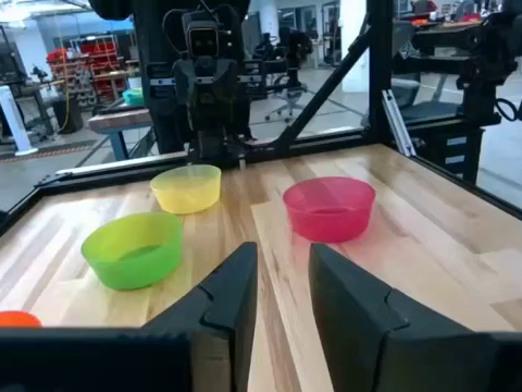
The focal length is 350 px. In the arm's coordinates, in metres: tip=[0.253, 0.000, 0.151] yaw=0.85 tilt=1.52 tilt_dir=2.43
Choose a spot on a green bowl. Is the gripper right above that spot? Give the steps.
Green bowl: at (141, 261)
Spot straight below the gripper: below the image
Gap right in the image ≈ -0.153 m
Gap up in the image ≈ 0.230 m
Image right, in the arm's axes = (cos(yaw), sin(yaw)) = (cos(0.85), sin(0.85)) = (0.660, 0.751)
Image up, in the arm's axes = (-sin(yaw), cos(yaw)) = (-0.751, 0.660)
Move = gap right × image right + gap up × image up = -0.153 × (0.660, 0.751) + 0.230 × (-0.751, 0.660) = (-0.274, 0.037) m
New position = tip + move = (0.253, 0.000) + (-0.274, 0.037) = (-0.021, 0.037) m
Length of the move = √((-0.274)² + 0.037²) = 0.276 m
Lined up (within 0.02 m)? 0.276 ≥ 0.02, so no
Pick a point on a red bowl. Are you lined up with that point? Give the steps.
Red bowl: at (327, 201)
Spot straight below the gripper: below the image
Gap right in the image ≈ 0.074 m
Gap up in the image ≈ 0.382 m
Image right, in the arm's axes = (cos(yaw), sin(yaw)) = (cos(0.85), sin(0.85)) = (0.660, 0.751)
Image up, in the arm's axes = (-sin(yaw), cos(yaw)) = (-0.751, 0.660)
Move = gap right × image right + gap up × image up = 0.074 × (0.660, 0.751) + 0.382 × (-0.751, 0.660) = (-0.238, 0.308) m
New position = tip + move = (0.253, 0.000) + (-0.238, 0.308) = (0.015, 0.308) m
Length of the move = √((-0.238)² + 0.308²) = 0.389 m
Lined up (within 0.02 m)? 0.389 ≥ 0.02, so no
